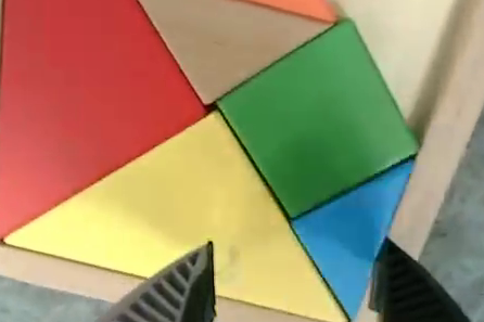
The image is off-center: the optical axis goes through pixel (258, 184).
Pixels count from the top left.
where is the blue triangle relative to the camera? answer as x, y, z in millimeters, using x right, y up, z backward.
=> (20, -11, -117)
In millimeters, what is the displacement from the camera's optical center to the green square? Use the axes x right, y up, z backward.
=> (13, 14, -108)
